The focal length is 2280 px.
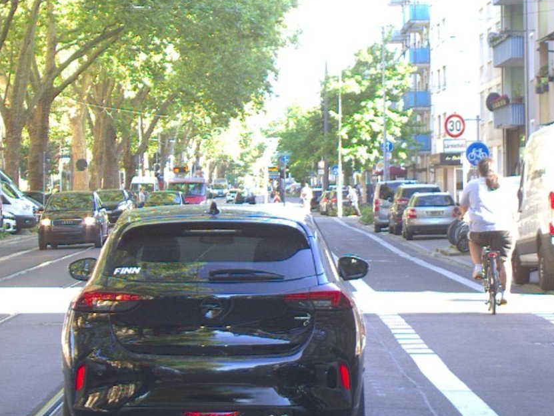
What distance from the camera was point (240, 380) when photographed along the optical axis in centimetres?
1193

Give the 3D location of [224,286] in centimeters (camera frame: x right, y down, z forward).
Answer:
(-28, 42, 1217)

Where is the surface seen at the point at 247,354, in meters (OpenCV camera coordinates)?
(-0.15, 0.76, 11.98)

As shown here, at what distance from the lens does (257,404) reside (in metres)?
11.9

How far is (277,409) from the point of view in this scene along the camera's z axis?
11.9 m

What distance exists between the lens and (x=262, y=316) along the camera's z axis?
12.0 meters

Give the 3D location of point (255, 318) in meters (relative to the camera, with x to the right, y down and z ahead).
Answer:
(-0.12, 0.58, 12.06)

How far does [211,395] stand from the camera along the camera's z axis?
39.1ft

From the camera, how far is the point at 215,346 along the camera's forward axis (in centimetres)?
1198

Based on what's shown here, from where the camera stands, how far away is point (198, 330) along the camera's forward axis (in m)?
12.0

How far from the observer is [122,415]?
1193 centimetres

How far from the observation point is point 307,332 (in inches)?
474
